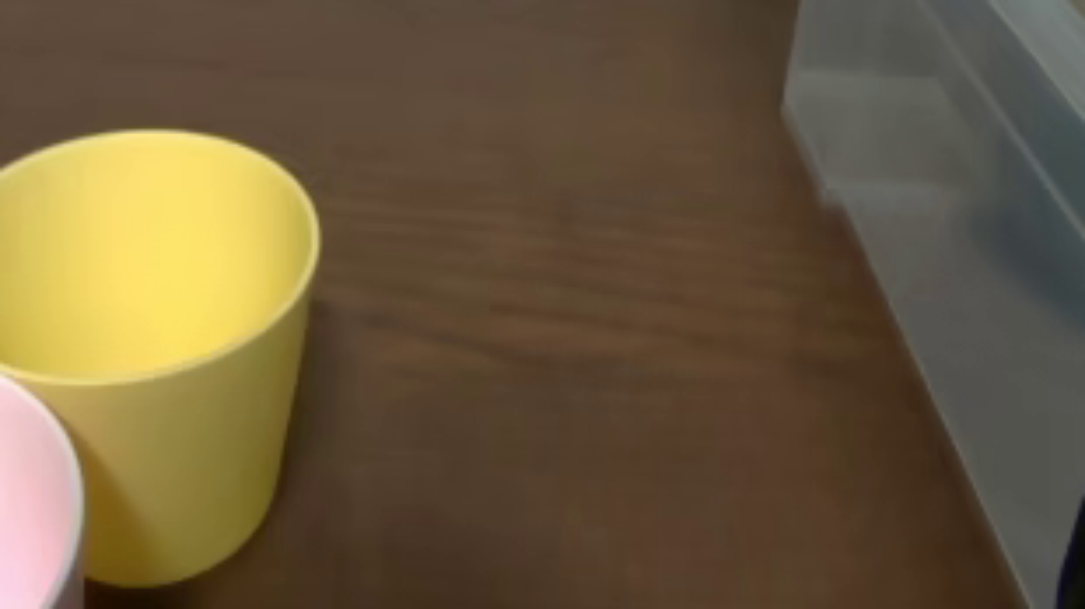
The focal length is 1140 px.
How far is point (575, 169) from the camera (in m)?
0.411
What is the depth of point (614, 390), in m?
0.328
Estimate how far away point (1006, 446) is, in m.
0.287
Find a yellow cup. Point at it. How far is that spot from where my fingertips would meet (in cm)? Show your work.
Where the fingertips would meet: pixel (487, 551), depth ≈ 9.5 cm
Yellow cup: pixel (127, 250), depth ≈ 27.4 cm
Forward = object depth - fingertip depth = 27.4 - 9.5 = 17.9 cm
Right of the fingertips ≈ -8.8 cm
Down from the fingertips ≈ -0.9 cm
Distance = sqrt(forward^2 + right^2 + down^2) = sqrt(17.9^2 + (-8.8)^2 + (-0.9)^2) = 20.0 cm
